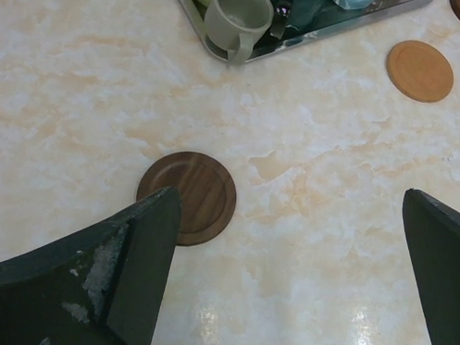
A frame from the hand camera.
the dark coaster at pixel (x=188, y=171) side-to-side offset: left: 3.8 inches
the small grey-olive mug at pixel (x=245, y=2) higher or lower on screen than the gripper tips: higher
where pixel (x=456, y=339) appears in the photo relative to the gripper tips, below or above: below
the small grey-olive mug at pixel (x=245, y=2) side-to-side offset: left: 1.9 inches
